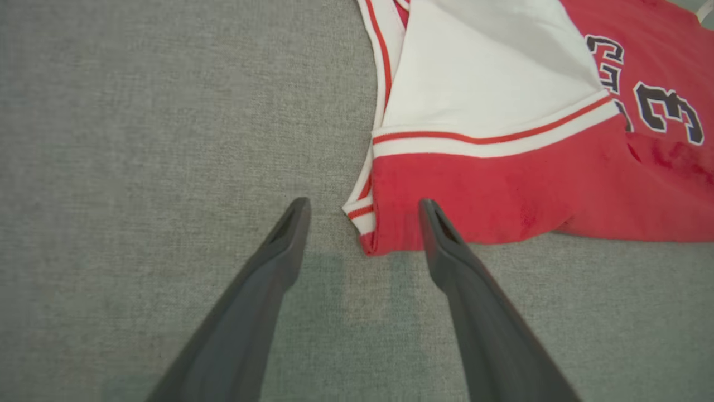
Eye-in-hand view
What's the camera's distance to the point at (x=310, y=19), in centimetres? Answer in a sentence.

From the lens, the point at (x=310, y=19) is about 14.9 centimetres away.

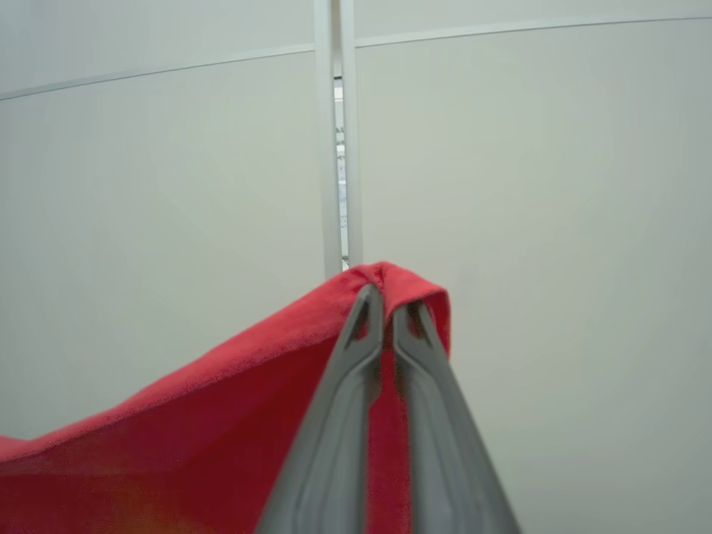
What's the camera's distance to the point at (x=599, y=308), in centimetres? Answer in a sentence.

From the lens, the point at (x=599, y=308) is about 70.4 centimetres away.

